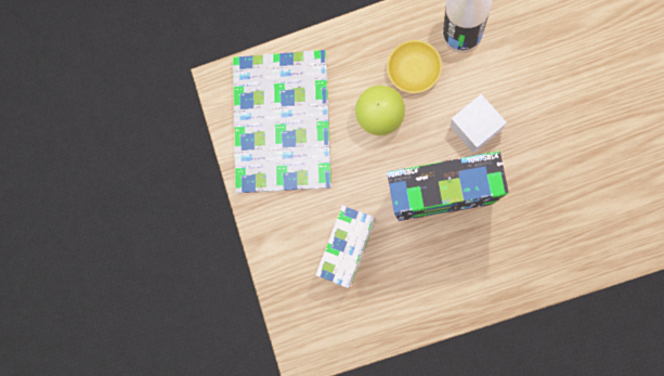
> The bowl located at (414, 66) is how far from the camera, in cm? Reply in plain English.
Roughly 100.9 cm from the viewpoint.
> I want the one farther from the camera, the box located at (447, 185) or the book located at (282, 121). Reply in plain English.
The farther one is the book.
> Please determine how far apart the bowl located at (414, 66) and the book located at (282, 121) are. Report lengths in cm. Reply in plain English.
Around 24.8 cm, point to point.
